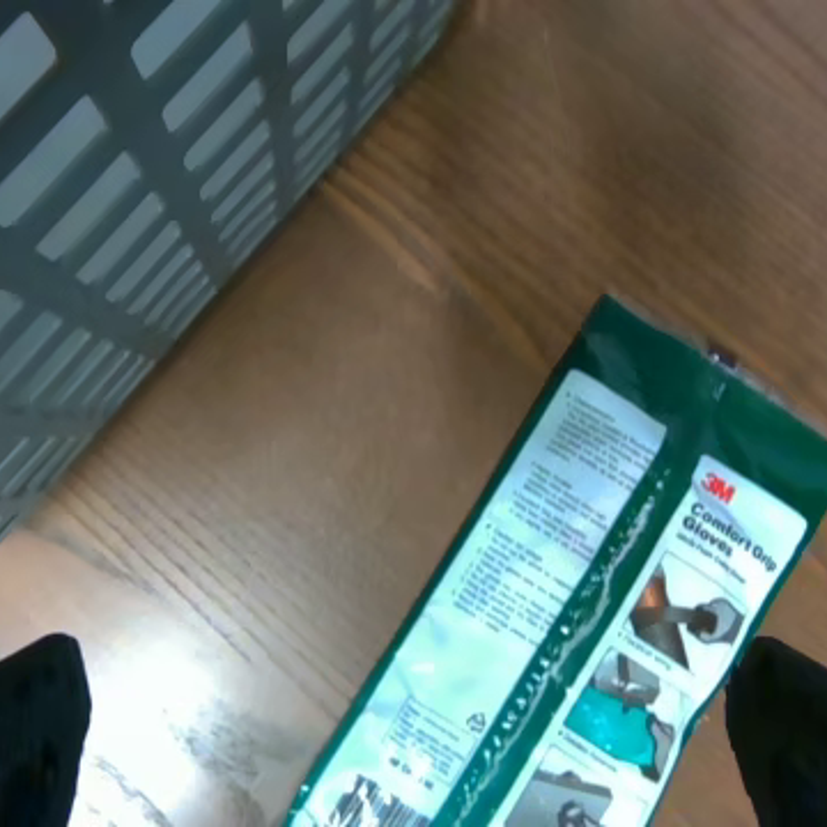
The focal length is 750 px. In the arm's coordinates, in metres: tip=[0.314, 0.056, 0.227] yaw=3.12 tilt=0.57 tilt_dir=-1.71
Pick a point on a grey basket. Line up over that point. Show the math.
Grey basket: at (17, 168)
Spot straight below the gripper: (357, 551)
Gap right in the picture ≈ -0.060 m
Gap up in the picture ≈ 0.074 m
Picture right, in the arm's axes = (cos(yaw), sin(yaw)) = (cos(3.12), sin(3.12)) = (-1.000, 0.022)
Picture up, in the arm's axes = (-sin(yaw), cos(yaw)) = (-0.022, -1.000)
Move = gap right × picture right + gap up × picture up = -0.060 × (-1.000, 0.022) + 0.074 × (-0.022, -1.000) = (0.058, -0.075) m
Target = tip + move = (0.314, 0.056) + (0.058, -0.075) = (0.372, -0.019) m
Length of the move = √(0.058² + (-0.075)²) = 0.095 m
Lined up before the move (within 0.02 m)? 0.095 ≥ 0.02, so no
